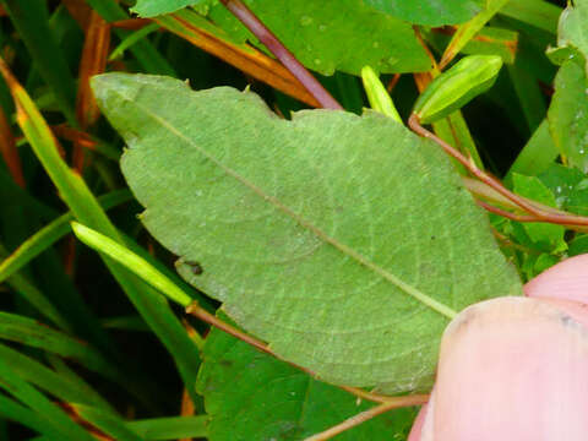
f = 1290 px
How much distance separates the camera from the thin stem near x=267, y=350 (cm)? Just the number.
22.1
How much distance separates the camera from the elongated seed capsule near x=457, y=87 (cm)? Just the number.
23.9
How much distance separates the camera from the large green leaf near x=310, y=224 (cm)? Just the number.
21.5
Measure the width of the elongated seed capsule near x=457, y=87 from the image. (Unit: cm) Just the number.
0.7
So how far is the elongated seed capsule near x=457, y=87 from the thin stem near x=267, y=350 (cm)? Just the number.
6.1
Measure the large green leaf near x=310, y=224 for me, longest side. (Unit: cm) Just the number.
7.0
